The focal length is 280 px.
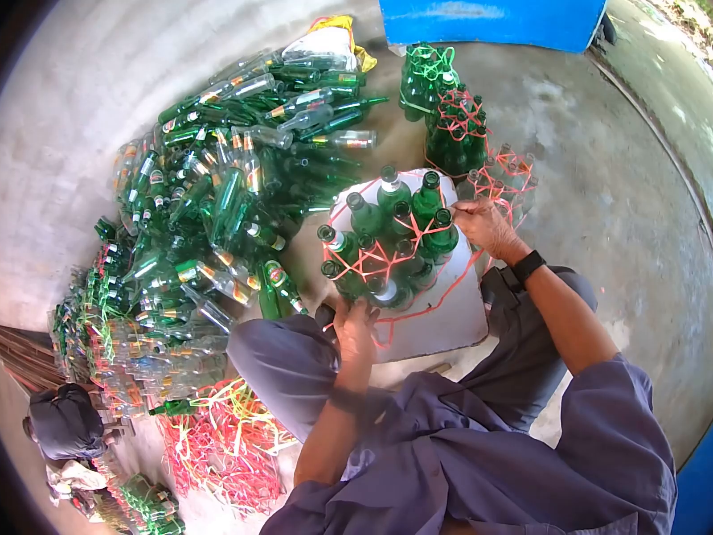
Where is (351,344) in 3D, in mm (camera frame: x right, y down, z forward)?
(-10, 127, 442)

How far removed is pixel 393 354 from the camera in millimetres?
617

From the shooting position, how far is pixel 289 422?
0.432 m

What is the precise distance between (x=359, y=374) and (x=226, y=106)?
3.696ft

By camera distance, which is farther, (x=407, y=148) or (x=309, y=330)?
(x=407, y=148)

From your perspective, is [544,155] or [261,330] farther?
[544,155]

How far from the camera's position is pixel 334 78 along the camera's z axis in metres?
0.981

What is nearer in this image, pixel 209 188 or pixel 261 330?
pixel 261 330

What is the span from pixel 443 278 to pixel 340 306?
26.3 cm

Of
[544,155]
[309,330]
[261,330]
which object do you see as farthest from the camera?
[544,155]

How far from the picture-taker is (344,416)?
39.0cm

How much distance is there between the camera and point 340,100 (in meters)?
1.019

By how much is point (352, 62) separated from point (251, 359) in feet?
3.868

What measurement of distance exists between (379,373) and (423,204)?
1.957 ft

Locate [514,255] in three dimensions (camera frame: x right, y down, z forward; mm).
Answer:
(225, -18, 347)

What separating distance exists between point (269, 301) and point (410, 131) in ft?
2.735

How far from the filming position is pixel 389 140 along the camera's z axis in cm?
97.0

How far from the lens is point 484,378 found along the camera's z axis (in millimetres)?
405

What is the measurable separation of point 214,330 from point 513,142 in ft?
4.487

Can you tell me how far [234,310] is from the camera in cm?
98.5

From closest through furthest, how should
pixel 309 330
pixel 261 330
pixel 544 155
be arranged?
pixel 261 330 < pixel 309 330 < pixel 544 155

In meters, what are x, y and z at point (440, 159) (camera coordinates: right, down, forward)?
(0.246, -0.324, 0.750)

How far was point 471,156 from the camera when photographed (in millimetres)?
725
